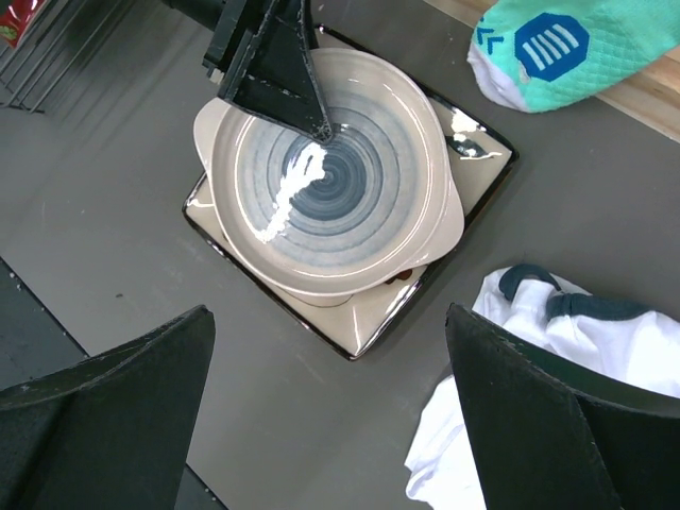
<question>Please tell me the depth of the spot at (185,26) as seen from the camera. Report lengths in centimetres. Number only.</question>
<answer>40.9</answer>
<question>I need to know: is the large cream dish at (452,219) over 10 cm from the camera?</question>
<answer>Yep</answer>
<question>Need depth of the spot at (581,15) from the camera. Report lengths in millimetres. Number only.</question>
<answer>251</answer>
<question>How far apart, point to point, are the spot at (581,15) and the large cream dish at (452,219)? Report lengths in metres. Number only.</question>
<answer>0.146</answer>
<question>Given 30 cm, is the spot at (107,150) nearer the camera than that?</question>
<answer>Nope</answer>
